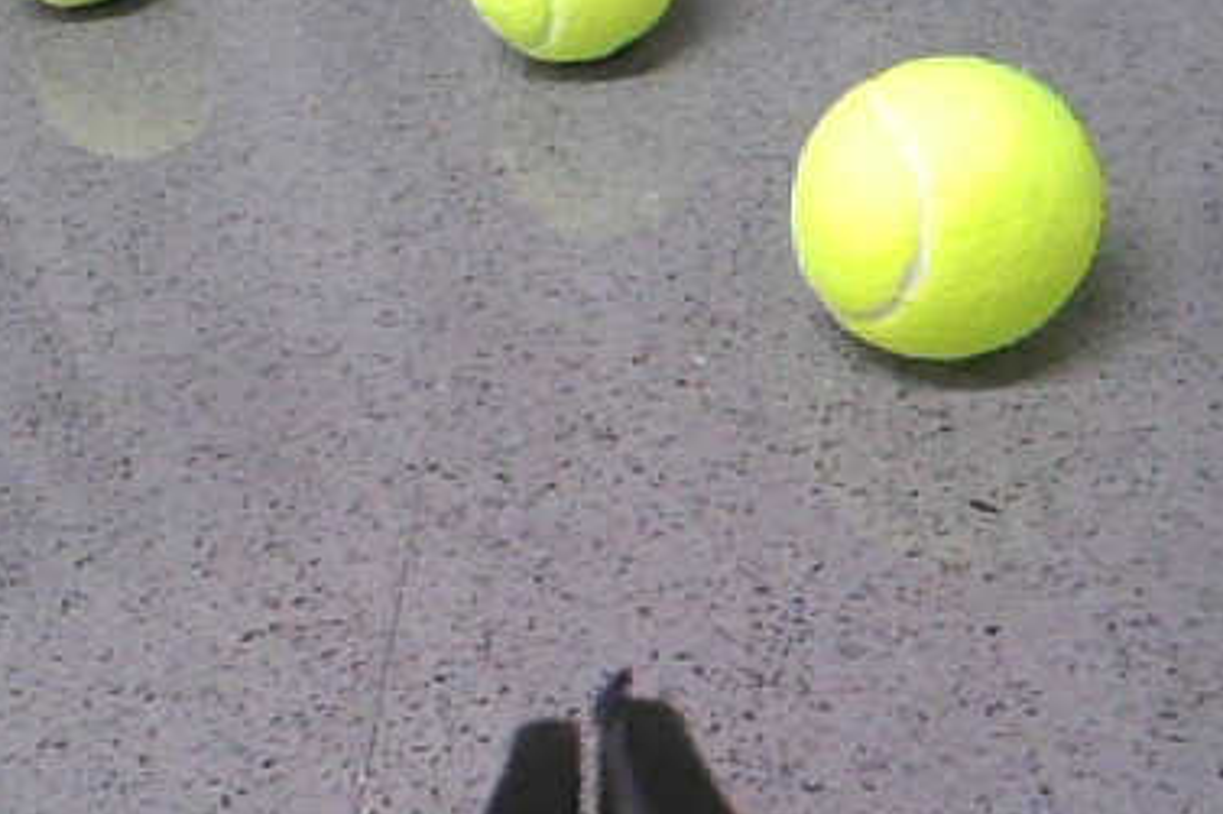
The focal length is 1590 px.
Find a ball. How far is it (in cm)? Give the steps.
Position in the image: (952, 186)
Edges: (793, 207), (1104, 207)
Apparent size = 1104 − 793 = 311 px
Actual size ≈ 6.6 cm
Distance = focal length × actual size / apparent size = 1590 × 6.6 / 311 = 33.7 cm
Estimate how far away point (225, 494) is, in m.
0.369
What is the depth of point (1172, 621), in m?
0.303
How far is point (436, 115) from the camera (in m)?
0.490
